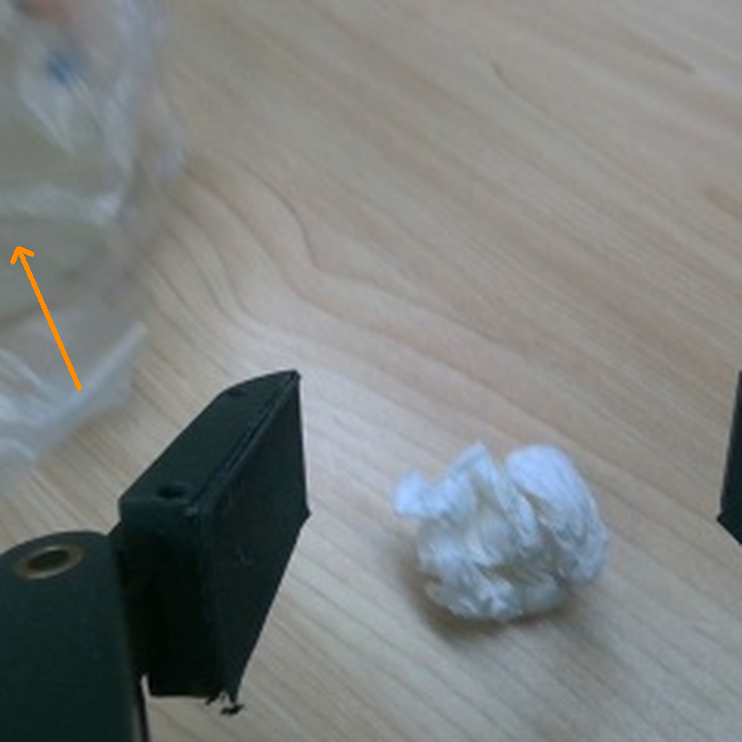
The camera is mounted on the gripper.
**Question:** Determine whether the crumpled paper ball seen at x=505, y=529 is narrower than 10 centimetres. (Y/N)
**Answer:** Y

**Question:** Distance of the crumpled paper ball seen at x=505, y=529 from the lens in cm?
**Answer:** 13.6 centimetres

